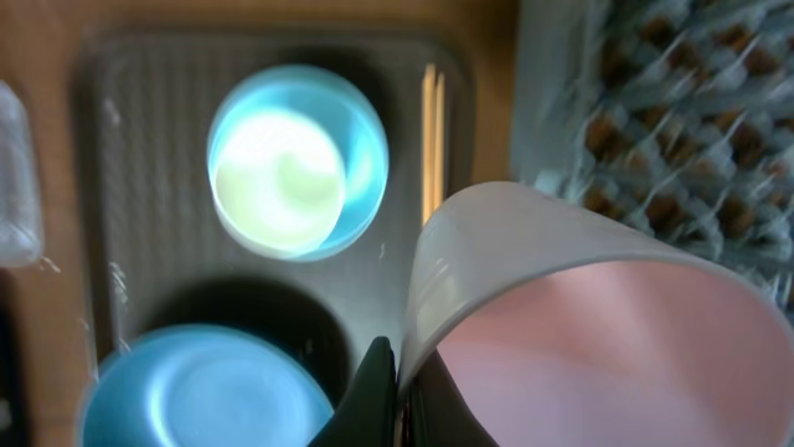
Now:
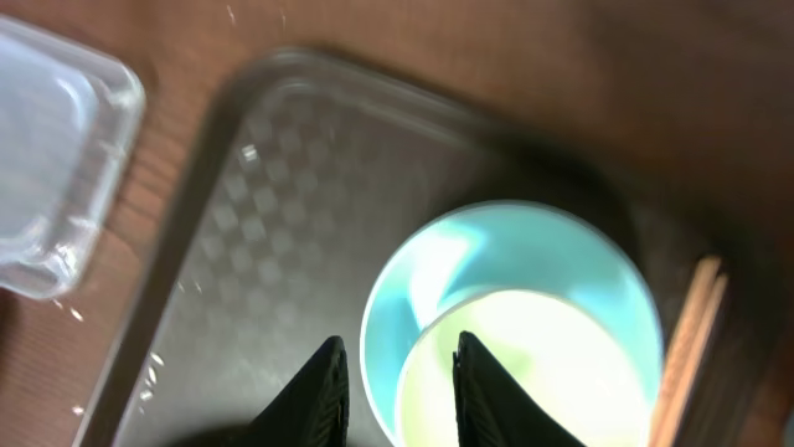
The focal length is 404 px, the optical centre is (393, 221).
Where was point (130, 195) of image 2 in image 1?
[48, 177]
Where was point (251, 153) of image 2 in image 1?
[116, 117]
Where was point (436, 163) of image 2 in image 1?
[237, 79]
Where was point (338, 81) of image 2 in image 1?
[150, 46]
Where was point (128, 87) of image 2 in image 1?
[10, 105]
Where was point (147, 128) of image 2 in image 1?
[36, 126]
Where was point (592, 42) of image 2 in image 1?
out of view
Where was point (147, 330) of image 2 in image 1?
[102, 258]
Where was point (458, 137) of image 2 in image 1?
[244, 56]
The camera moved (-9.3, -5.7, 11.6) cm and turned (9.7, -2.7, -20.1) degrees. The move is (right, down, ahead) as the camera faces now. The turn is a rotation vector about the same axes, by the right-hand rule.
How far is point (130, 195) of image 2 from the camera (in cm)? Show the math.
Match in image 1: (48, 177)
Lens distortion: small
Corrected for the turn = (48, 177) rotated by (-9.7, 2.7, 20.1) degrees = (110, 139)
Parallax in y = 139 - 195 = -56 px
Pixels from centre = 139 - 221 = -82 px
Depth = (focal length × move down - pixels from centre × move ahead) / parallax = (404 × (-5.7) - (-82) × 11.6) / (-56) = (-2302.8 - (-951.2)) / (-56) = -1351.6 / (-56) = 24.1 cm
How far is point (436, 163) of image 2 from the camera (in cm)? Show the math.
Match in image 1: (237, 79)
Lens distortion: small
Corrected for the turn = (237, 79) rotated by (-9.7, 2.7, 20.1) degrees = (308, 114)
Parallax in x = 308 - 436 = -128 px
Pixels from centre = 308 - 393 = -85 px
Depth = (focal length × move right - pixels from centre × move ahead) / parallax = (404 × (-9.3) - (-85) × 11.6) / (-128) = (-3757.2 - (-986)) / (-128) = -2771.2 / (-128) = 21.6 cm
